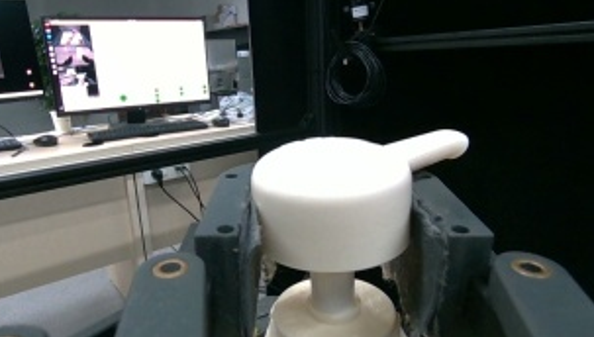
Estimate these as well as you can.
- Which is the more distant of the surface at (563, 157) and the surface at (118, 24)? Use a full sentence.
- Seen from the camera, of the surface at (563, 157) and the surface at (118, 24) the further one is the surface at (118, 24).
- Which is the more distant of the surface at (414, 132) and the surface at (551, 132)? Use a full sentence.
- Seen from the camera, of the surface at (414, 132) and the surface at (551, 132) the further one is the surface at (414, 132).
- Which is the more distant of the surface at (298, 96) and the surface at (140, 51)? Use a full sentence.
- Seen from the camera, of the surface at (298, 96) and the surface at (140, 51) the further one is the surface at (140, 51).
